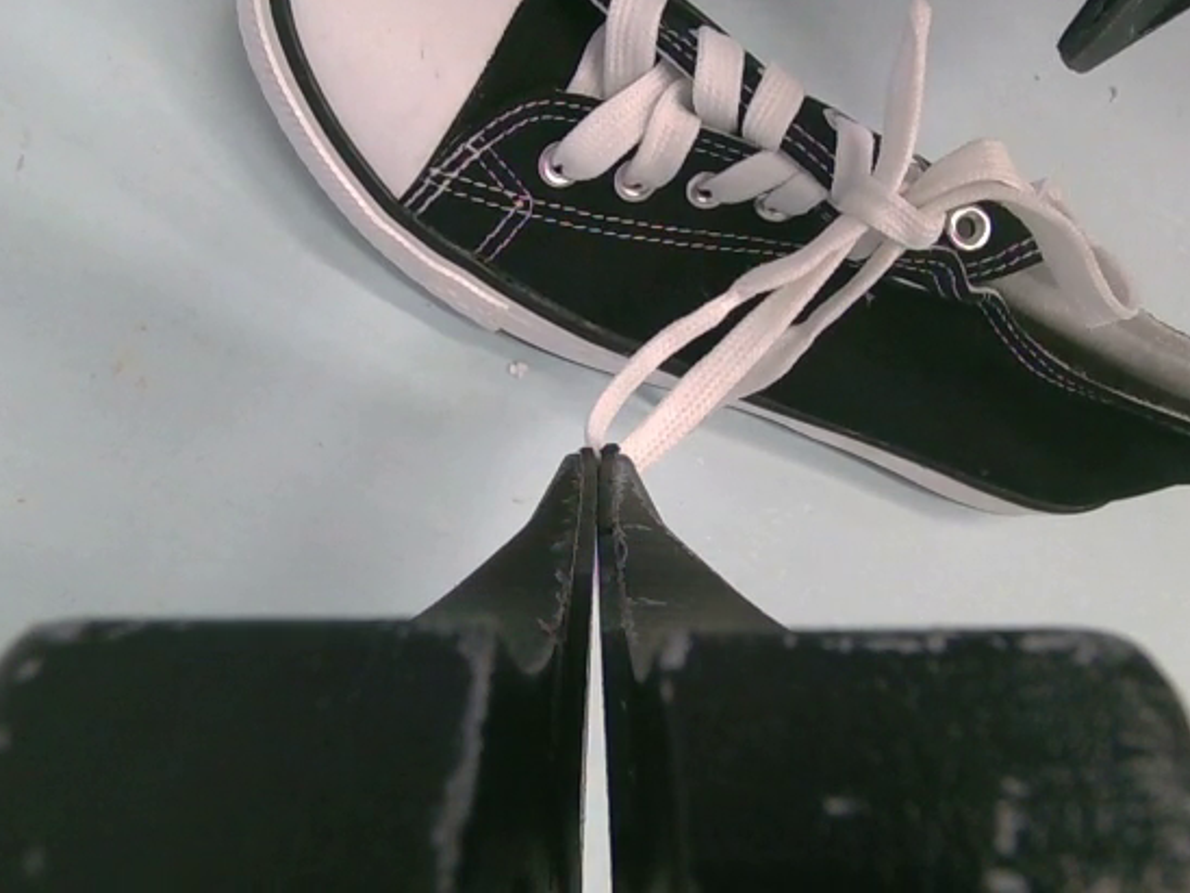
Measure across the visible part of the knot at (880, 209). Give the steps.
Real size ~ 1.9 cm
Edge pixels: (845, 190), (937, 239)
Size in pixels = sqrt((937 - 845)**2 + (239 - 190)**2) = 104 px
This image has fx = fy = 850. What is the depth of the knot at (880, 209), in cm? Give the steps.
Distance from the camera = focal length * real size / size in pixels = 850 * 1.9 / 104 = 15.5 cm
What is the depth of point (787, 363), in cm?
17.4
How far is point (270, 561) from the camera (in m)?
0.203
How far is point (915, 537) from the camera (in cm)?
24.5
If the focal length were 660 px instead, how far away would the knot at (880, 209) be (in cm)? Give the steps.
Distance from the camera = focal length * real size / size in pixels = 660 * 1.9 / 104 = 12.1 cm
